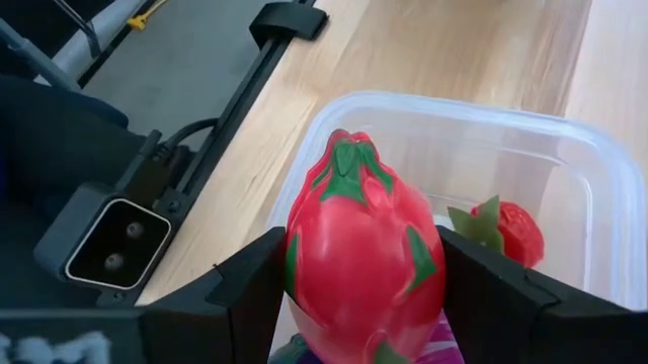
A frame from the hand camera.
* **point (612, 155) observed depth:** 0.162 metres
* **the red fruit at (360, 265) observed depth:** 0.079 metres
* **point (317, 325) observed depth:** 0.084 metres
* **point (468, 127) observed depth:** 0.185 metres
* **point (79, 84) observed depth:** 1.533 metres
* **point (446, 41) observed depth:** 0.213 metres
